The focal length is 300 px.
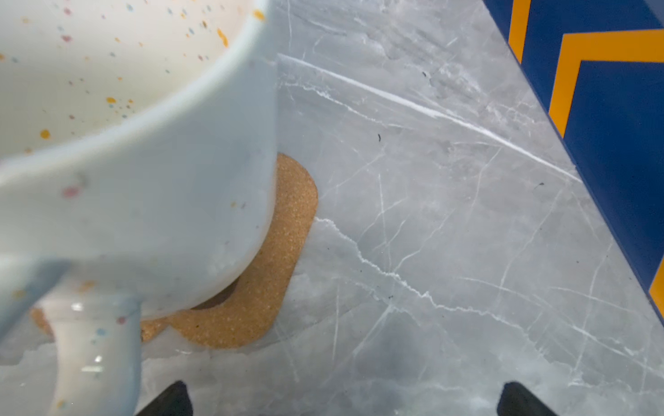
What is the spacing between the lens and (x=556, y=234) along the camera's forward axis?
181mm

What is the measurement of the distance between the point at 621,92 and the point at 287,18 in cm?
25.6

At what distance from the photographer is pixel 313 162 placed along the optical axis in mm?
170

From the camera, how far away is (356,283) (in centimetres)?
14.9

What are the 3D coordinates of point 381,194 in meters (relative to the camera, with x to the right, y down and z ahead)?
(0.028, -0.007, 0.170)

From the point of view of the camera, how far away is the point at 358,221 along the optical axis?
0.16m

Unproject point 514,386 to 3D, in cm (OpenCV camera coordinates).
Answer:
(5.3, 4.8, 8.3)

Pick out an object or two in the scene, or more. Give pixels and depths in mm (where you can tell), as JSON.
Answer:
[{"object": "speckled mug", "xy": [90, 173]}, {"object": "cork paw-shaped coaster", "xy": [273, 267], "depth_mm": 141}]

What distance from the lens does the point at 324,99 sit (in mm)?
186

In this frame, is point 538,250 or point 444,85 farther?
point 444,85

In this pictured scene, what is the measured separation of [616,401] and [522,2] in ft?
1.03

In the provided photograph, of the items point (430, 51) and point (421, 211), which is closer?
point (421, 211)

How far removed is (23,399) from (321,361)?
0.358 feet

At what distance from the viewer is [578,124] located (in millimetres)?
261

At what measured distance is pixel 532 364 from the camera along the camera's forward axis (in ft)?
0.49

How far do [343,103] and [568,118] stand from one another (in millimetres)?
224

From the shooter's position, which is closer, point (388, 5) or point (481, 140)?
point (481, 140)

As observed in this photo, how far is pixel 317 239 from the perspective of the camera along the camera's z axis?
0.505ft
